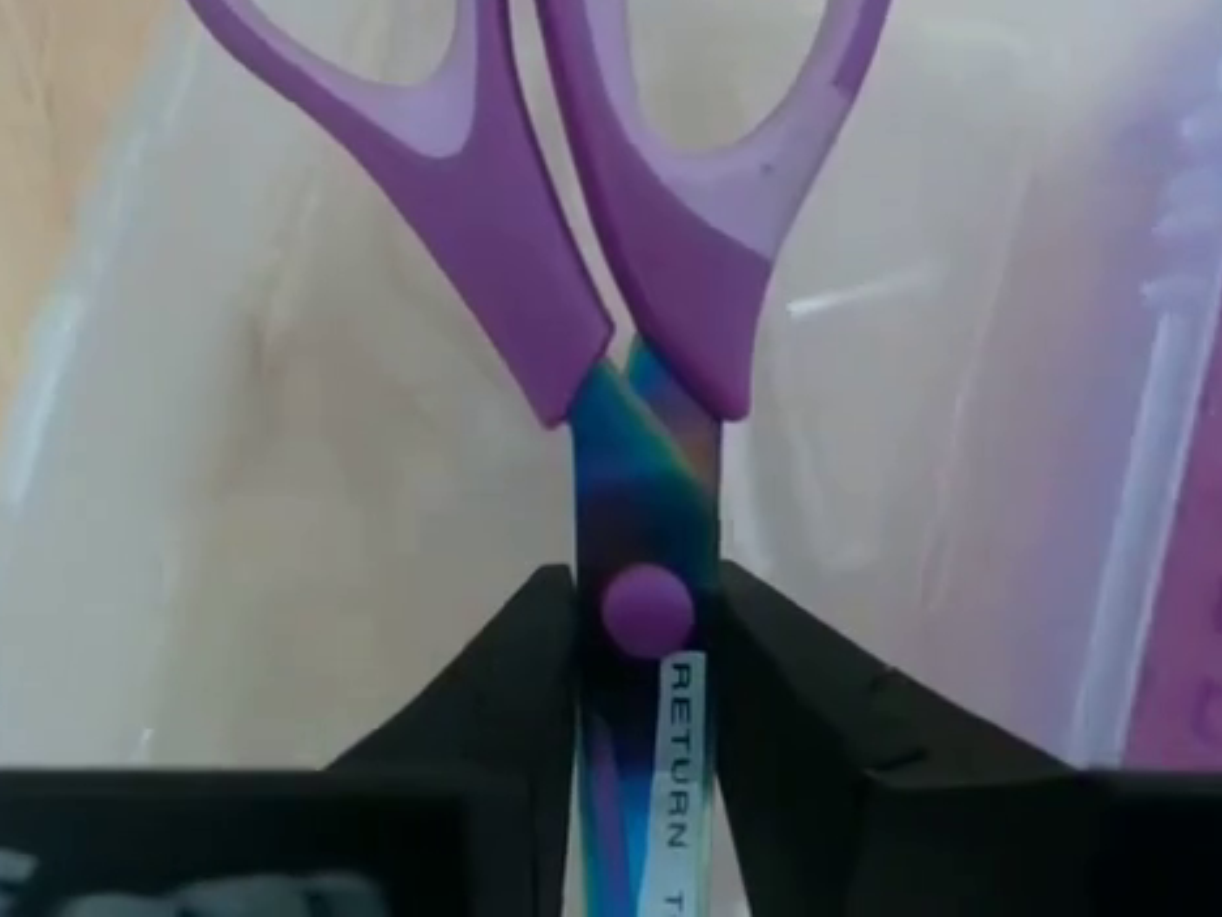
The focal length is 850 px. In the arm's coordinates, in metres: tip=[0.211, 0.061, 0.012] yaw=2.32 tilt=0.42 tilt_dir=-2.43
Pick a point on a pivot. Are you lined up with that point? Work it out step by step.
Pivot: pixel (641, 607)
Where the gripper would land: (632, 594)
Gap right in the image ≈ -0.001 m
Gap up in the image ≈ 0.001 m
Image right, in the arm's axes = (cos(yaw), sin(yaw)) = (cos(2.32), sin(2.32)) = (-0.681, 0.732)
Image up, in the arm's axes = (-sin(yaw), cos(yaw)) = (-0.732, -0.681)
Move = gap right × image right + gap up × image up = -0.001 × (-0.681, 0.732) + 0.001 × (-0.732, -0.681) = (0.000, -0.001) m
New position = tip + move = (0.211, 0.061) + (0.000, -0.001) = (0.211, 0.060) m
Length of the move = √(0.000² + (-0.001)²) = 0.001 m
Lined up (within 0.02 m)? 0.001 < 0.02, so yes
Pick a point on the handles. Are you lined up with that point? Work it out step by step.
Handles: pixel (489, 197)
Where the gripper would land: (632, 594)
Gap right in the image ≈ -0.017 m
Gap up in the image ≈ 0.042 m
Image right, in the arm's axes = (cos(yaw), sin(yaw)) = (cos(2.32), sin(2.32)) = (-0.681, 0.732)
Image up, in the arm's axes = (-sin(yaw), cos(yaw)) = (-0.732, -0.681)
Move = gap right × image right + gap up × image up = -0.017 × (-0.681, 0.732) + 0.042 × (-0.732, -0.681) = (-0.019, -0.041) m
New position = tip + move = (0.211, 0.061) + (-0.019, -0.041) = (0.192, 0.020) m
Length of the move = √((-0.019)² + (-0.041)²) = 0.045 m
Lined up (within 0.02 m)? 0.045 ≥ 0.02, so no
